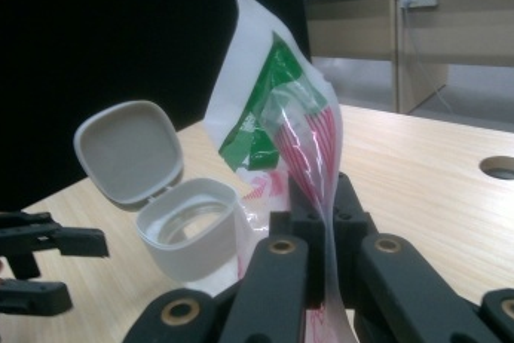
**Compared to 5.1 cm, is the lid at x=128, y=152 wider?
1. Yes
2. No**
1. Yes

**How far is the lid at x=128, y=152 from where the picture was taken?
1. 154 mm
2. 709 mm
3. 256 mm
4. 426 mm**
3. 256 mm

